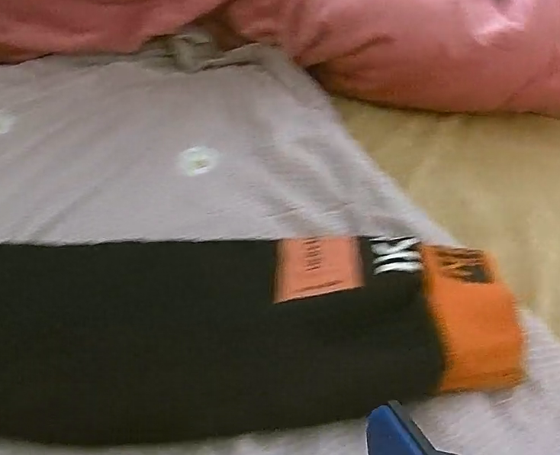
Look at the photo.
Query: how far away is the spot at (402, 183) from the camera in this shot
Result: 34.1 cm
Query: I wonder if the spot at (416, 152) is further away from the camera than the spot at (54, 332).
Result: yes
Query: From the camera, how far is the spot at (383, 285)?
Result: 22.9 cm
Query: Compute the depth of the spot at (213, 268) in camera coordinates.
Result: 25.7 cm
